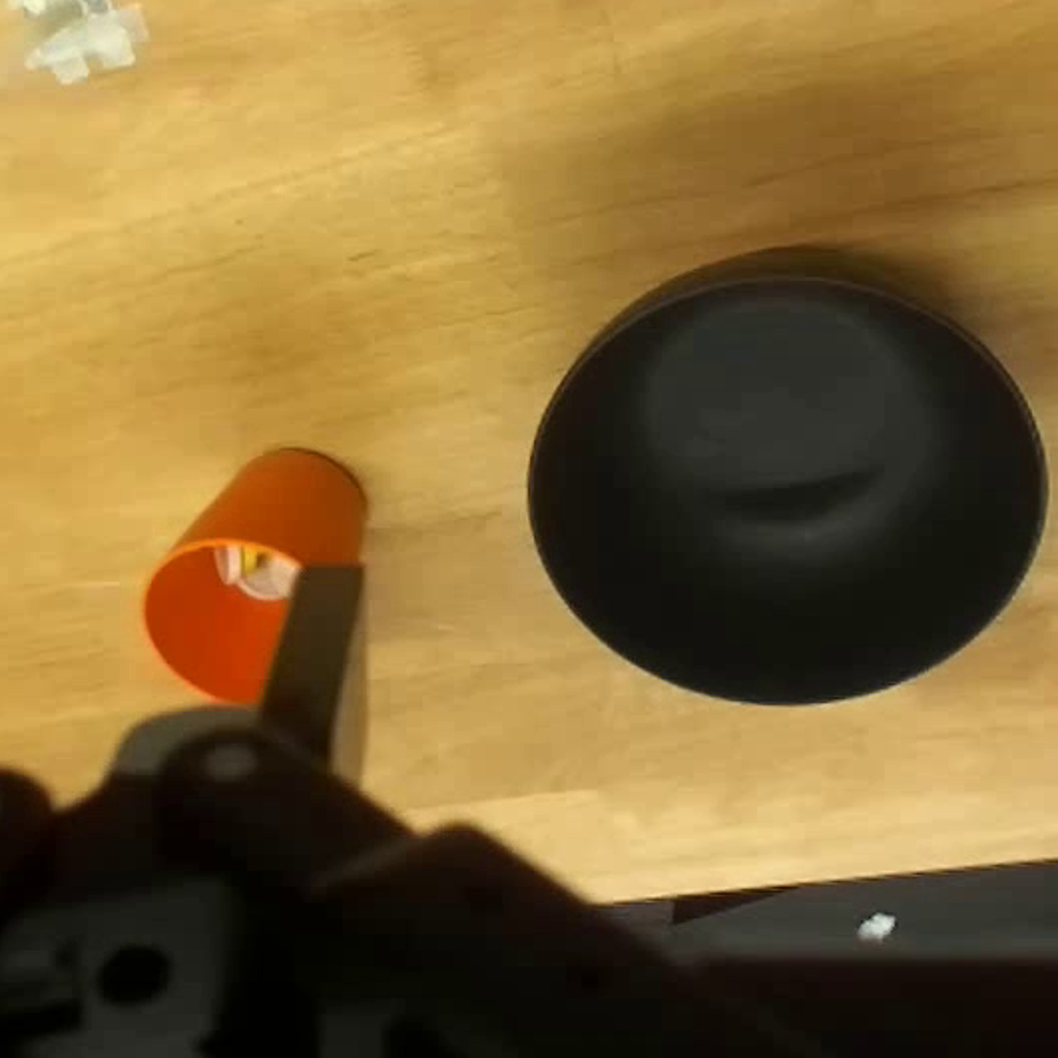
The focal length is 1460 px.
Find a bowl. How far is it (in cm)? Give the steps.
Location: (790, 499)
Opposite edges: (577, 359), (996, 616)
Size in the image = √((996 − 577)² + (616 − 359)²) = 492 px
Real size ≈ 17.1 cm
Depth = focal length × real size / size in the image = 1460 × 17.1 / 492 = 50.7 cm
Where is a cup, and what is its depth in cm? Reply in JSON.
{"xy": [281, 511], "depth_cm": 53.7}
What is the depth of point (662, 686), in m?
0.620
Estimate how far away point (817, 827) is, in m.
0.645
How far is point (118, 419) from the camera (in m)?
0.593
